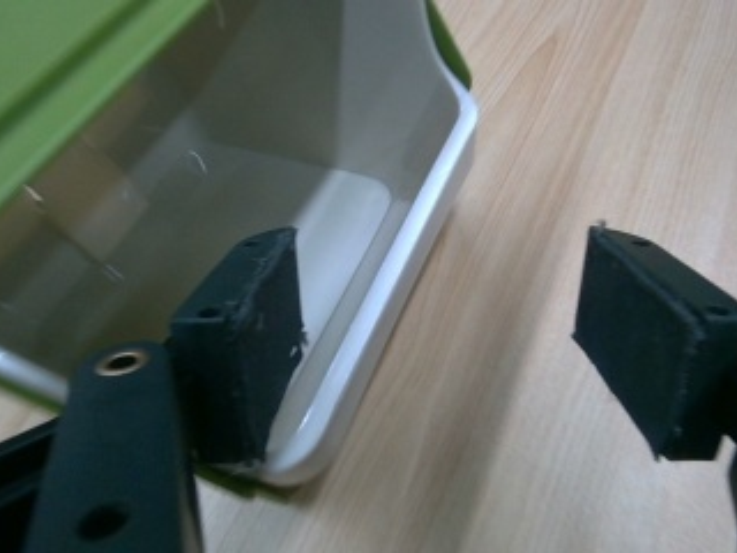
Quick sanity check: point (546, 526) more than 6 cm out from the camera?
yes
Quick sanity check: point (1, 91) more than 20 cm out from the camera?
no
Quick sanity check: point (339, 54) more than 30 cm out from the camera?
no
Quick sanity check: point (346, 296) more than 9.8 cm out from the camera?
yes
